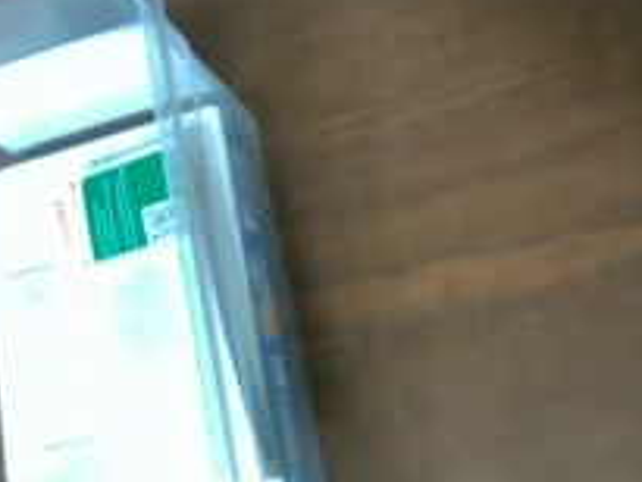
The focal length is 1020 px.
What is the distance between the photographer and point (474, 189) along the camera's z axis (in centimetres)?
37.2

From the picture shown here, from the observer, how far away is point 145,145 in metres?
0.37

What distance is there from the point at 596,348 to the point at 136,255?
16.2cm

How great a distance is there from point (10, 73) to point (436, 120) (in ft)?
0.50

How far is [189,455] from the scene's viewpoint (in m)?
0.34

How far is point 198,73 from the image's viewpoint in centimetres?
35.8

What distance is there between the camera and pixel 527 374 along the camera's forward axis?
0.35m

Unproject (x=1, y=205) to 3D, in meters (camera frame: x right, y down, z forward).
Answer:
(-0.116, -0.013, 0.397)

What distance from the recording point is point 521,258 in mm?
360

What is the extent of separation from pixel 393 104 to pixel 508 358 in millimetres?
108

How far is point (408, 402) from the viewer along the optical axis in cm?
36.2

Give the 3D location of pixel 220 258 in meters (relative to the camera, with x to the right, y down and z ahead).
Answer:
(-0.031, 0.006, 0.340)

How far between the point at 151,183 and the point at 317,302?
7.4 cm

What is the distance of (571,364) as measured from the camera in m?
0.34

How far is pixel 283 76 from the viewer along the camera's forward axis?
1.347 ft

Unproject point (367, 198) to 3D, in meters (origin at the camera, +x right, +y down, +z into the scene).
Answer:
(0.019, -0.016, 0.386)

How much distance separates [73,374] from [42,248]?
1.90 inches

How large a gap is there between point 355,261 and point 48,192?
11.3cm
